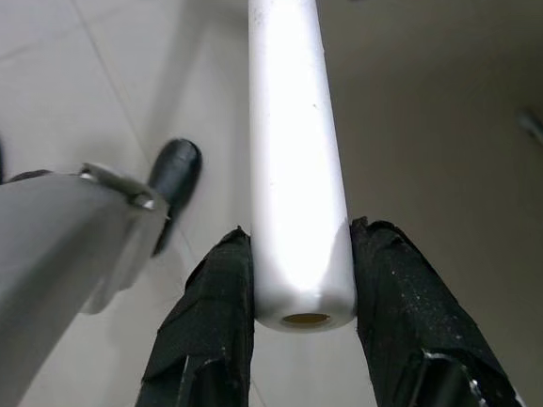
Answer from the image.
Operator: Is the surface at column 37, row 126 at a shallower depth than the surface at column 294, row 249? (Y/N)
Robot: N
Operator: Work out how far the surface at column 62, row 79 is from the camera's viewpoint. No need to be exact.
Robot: About 57 cm
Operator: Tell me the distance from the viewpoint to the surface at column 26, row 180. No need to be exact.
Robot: About 20 cm
